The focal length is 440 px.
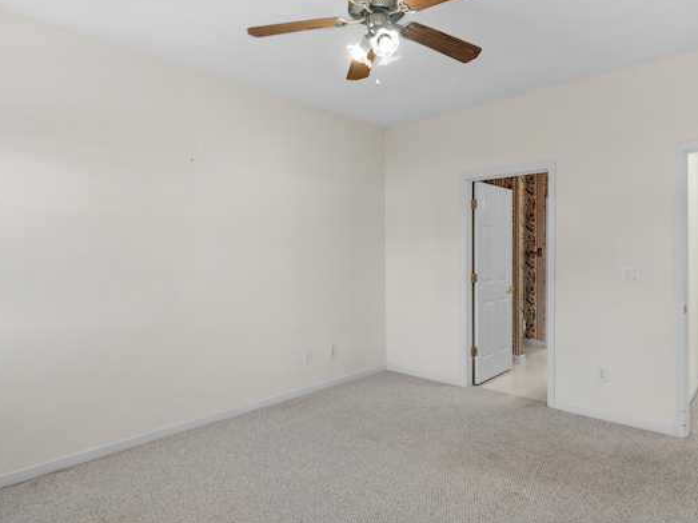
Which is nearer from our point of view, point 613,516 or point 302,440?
point 613,516

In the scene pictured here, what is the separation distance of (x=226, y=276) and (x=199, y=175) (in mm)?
835

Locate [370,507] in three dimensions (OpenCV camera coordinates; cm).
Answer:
(12, 132, 236)

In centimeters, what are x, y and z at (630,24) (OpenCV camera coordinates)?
(175, -147, 261)

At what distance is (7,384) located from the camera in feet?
8.86

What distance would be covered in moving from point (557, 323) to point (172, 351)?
123 inches

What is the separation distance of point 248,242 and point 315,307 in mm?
967

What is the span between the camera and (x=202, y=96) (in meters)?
3.52

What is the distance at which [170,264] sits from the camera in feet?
11.0

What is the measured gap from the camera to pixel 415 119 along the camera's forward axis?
464 centimetres

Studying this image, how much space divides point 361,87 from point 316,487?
3.04 metres

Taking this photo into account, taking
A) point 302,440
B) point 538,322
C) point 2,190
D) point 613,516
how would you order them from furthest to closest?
point 538,322
point 302,440
point 2,190
point 613,516

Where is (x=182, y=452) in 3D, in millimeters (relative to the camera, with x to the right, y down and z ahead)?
(-1130, 1309, 3080)

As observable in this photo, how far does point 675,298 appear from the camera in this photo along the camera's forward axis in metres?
3.05

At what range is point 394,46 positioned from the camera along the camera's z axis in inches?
78.9

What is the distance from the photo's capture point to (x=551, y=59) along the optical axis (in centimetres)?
312

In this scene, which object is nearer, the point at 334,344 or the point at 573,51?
the point at 573,51

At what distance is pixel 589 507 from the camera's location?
88.6 inches

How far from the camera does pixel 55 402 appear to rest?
2870 millimetres

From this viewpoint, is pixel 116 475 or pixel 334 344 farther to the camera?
pixel 334 344

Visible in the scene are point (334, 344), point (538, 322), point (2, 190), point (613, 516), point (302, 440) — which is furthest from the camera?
point (538, 322)

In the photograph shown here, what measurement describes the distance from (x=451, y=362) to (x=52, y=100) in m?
3.91

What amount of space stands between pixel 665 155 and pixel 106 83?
398 cm
